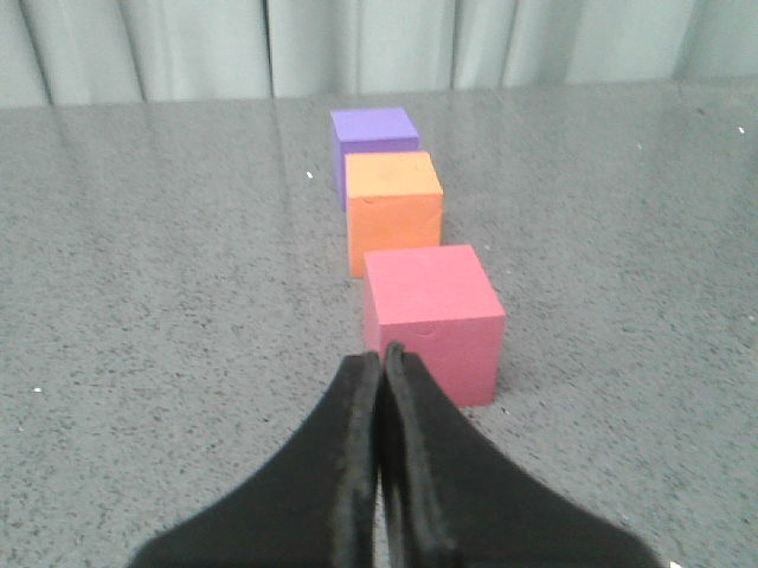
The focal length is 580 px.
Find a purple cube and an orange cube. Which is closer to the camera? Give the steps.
Purple cube: at (361, 130), depth ~ 44.6 cm
Orange cube: at (393, 188), depth ~ 36.5 cm
Comparison: 36.5 < 44.6
Answer: orange cube
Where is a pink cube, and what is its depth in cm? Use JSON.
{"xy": [430, 298], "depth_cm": 27.8}
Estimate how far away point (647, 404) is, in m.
0.30
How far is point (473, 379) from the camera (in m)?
0.29
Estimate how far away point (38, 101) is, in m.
0.64
